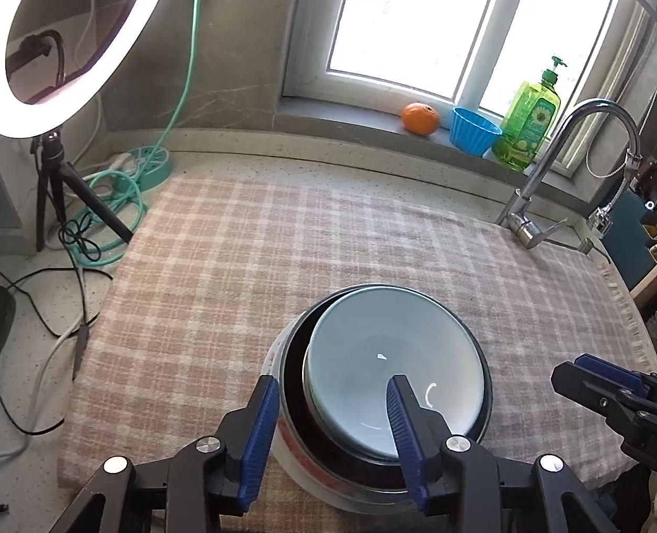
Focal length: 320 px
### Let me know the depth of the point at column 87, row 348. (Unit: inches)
About 9.6 in

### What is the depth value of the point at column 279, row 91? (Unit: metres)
About 0.530 m

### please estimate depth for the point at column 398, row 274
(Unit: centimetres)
About 38.4 cm

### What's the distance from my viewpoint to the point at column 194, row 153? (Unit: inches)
About 22.1 in

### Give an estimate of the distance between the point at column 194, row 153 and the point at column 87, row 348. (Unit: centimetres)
About 43.5 cm

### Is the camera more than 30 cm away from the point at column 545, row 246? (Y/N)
Y

